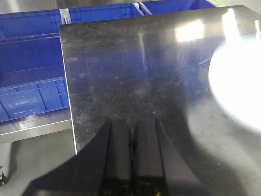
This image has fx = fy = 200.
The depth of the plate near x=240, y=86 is 34cm.
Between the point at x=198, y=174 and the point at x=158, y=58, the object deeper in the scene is the point at x=158, y=58.
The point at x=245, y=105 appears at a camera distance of 32cm.
